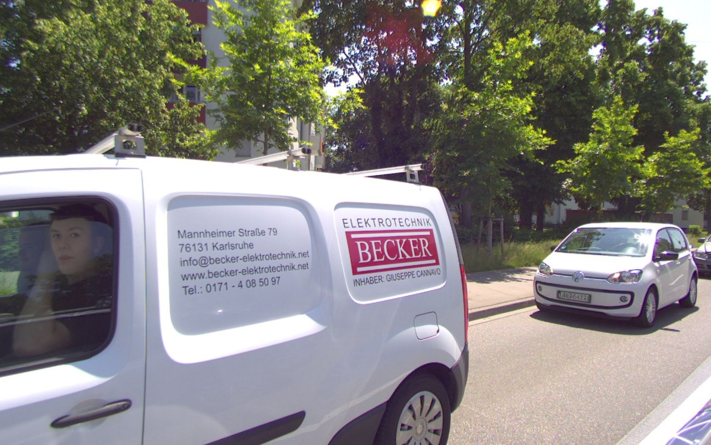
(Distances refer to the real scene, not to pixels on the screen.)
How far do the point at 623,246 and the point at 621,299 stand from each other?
224 centimetres

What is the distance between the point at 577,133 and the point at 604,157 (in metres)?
6.69

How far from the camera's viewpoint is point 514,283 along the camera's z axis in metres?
9.56

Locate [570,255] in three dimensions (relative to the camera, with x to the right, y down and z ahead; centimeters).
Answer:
(345, 51, 731)

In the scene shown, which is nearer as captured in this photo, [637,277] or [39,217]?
[39,217]

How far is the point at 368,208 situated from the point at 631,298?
550 cm

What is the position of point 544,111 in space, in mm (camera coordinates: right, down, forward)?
(10114, -5741, 24223)

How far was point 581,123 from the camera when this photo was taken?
23800 millimetres

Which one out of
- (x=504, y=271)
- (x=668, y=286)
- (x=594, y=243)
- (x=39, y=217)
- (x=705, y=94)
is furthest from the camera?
(x=705, y=94)

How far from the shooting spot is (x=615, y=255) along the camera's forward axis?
6912 millimetres

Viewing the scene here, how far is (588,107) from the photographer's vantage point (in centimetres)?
2394

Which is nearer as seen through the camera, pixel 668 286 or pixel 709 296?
pixel 668 286

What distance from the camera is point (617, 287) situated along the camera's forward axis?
639cm

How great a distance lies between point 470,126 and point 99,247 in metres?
12.9

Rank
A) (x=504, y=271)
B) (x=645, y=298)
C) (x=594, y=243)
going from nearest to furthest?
(x=645, y=298), (x=594, y=243), (x=504, y=271)

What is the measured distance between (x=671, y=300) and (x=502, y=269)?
16.0 ft

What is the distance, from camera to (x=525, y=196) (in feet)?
95.6

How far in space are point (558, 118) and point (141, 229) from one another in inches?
1006

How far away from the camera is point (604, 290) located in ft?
21.6

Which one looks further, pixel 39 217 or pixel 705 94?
pixel 705 94

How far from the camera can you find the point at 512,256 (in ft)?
42.7

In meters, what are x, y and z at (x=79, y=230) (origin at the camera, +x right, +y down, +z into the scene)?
(-0.98, 0.03, 1.52)

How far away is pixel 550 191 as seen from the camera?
2527cm
